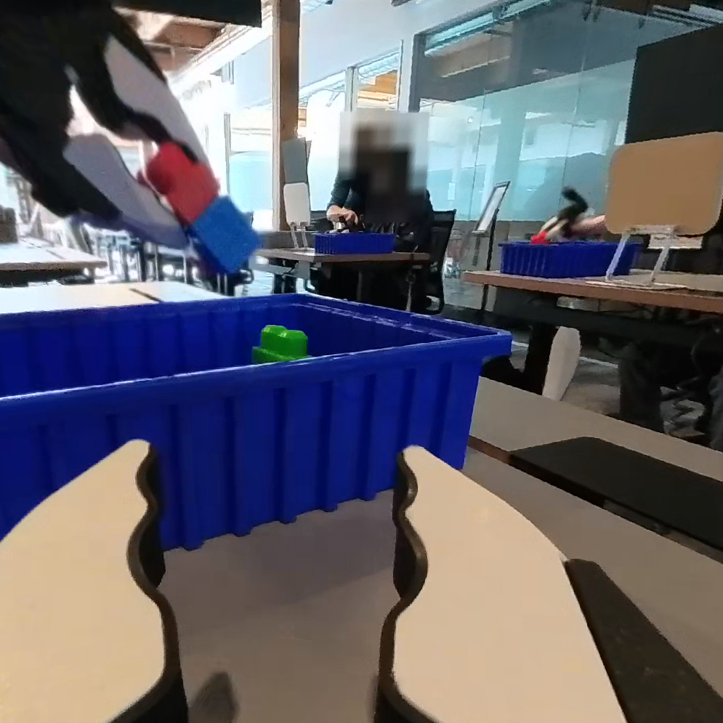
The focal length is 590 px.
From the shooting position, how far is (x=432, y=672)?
6.7cm

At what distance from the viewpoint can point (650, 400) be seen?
2.31 meters

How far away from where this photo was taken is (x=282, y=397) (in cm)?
32.2

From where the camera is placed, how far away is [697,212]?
1805 millimetres

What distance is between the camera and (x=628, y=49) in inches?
177.87

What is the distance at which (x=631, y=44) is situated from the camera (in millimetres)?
4510

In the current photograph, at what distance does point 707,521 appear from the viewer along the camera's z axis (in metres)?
0.39

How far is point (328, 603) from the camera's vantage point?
0.877 ft

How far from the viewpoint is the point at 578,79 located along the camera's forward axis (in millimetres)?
4795
